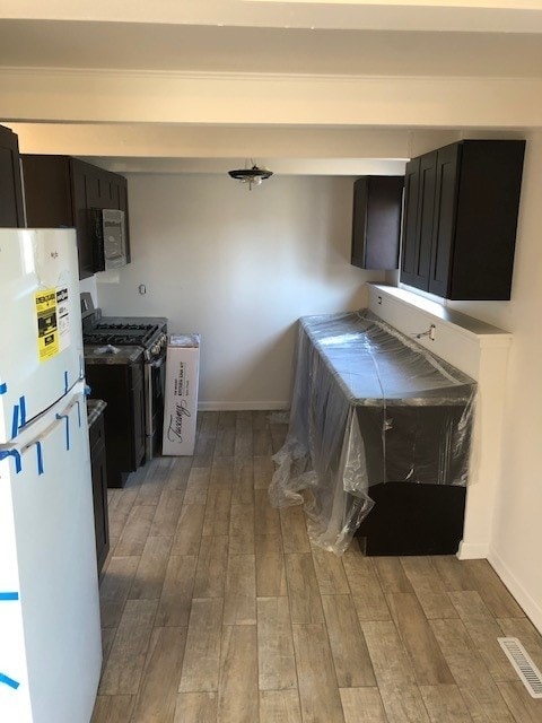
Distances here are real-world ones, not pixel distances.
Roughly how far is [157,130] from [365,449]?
229cm

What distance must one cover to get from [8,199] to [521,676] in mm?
2680

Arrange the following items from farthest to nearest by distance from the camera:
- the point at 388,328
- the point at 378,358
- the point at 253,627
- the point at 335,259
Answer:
the point at 335,259
the point at 388,328
the point at 378,358
the point at 253,627

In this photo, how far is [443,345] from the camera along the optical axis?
3418 mm

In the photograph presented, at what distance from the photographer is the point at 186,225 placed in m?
5.21

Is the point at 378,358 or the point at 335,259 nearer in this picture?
the point at 378,358

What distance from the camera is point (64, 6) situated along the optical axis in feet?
4.15

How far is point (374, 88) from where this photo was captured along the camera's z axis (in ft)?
7.13

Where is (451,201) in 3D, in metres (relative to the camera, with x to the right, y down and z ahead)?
(0.89, -0.79, 2.80)

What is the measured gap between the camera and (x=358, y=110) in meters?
2.19

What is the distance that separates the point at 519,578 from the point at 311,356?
7.32 ft

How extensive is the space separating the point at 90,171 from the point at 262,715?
3.38 metres

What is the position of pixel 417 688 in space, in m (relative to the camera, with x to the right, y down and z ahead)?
(0.57, 1.28, 2.21)

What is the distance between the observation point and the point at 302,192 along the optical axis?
520 cm

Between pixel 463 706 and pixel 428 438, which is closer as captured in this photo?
pixel 463 706

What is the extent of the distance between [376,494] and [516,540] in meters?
0.71

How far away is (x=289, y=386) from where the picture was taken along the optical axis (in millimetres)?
5621

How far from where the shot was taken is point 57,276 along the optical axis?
5.31ft

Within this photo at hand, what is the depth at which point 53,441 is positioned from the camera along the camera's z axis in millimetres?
1613

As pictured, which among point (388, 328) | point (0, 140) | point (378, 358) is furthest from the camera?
point (388, 328)

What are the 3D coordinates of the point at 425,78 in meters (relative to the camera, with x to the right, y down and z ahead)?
(0.59, -1.08, 2.17)

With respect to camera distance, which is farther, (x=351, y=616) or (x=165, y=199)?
(x=165, y=199)

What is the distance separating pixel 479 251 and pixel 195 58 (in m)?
1.62
